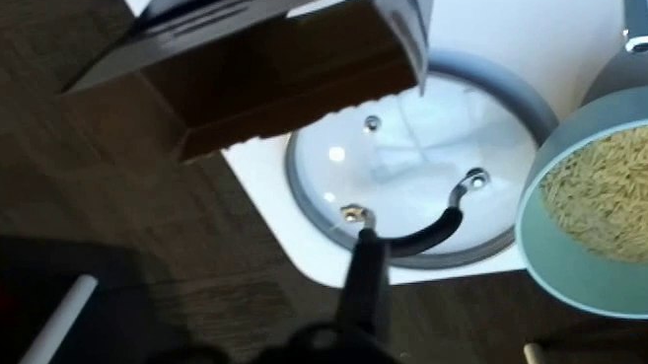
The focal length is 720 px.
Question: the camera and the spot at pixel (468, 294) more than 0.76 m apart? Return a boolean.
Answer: true

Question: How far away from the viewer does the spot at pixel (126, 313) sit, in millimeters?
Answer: Depth: 1665 mm.

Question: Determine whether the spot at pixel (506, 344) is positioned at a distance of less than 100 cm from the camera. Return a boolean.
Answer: false

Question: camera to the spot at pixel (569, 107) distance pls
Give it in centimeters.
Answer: The camera is 41 cm from the spot at pixel (569, 107).

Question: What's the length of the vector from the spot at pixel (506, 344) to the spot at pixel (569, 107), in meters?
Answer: Somewhere around 1.21 m.

